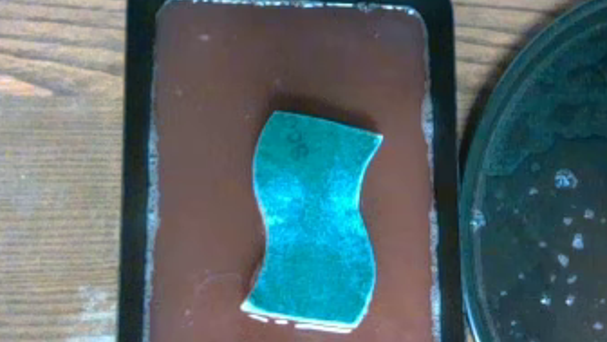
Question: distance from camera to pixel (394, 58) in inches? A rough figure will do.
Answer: 15 inches

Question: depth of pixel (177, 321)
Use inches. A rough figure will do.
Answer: 14 inches

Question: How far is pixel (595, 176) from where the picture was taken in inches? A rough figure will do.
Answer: 15 inches

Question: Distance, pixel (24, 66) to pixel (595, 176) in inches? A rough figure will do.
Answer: 14 inches

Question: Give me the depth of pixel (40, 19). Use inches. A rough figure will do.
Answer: 15 inches

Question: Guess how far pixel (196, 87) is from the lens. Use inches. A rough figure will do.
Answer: 14 inches

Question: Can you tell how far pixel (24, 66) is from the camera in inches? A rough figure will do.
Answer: 15 inches

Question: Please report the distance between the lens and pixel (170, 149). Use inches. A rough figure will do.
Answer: 14 inches

